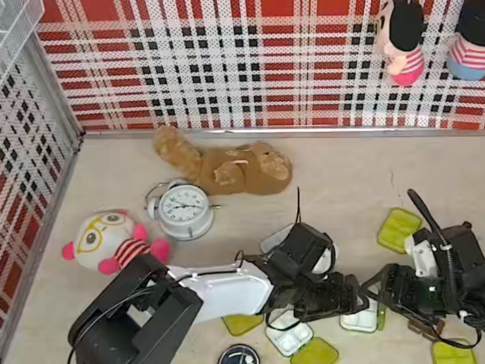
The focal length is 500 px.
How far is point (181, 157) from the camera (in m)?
1.037
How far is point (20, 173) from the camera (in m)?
1.046
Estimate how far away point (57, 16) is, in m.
1.031
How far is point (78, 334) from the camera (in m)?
0.513
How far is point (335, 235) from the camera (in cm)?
105.4
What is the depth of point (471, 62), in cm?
100.6
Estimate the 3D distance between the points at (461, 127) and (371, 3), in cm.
42.6
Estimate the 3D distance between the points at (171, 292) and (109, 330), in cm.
7.3
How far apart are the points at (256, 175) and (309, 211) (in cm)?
14.7
